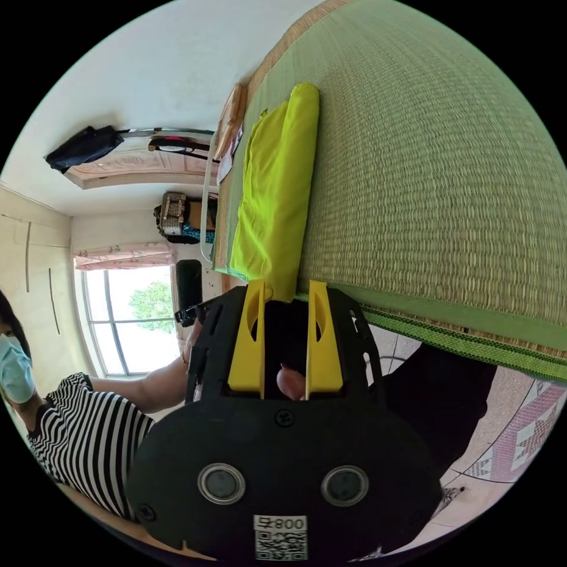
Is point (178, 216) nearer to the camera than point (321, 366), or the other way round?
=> Point (321, 366).
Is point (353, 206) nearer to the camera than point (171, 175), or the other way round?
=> Point (353, 206).
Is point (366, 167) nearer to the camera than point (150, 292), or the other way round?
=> Point (366, 167).
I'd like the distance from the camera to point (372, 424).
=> 4.0 centimeters.
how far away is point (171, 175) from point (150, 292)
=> 228.7 centimeters.
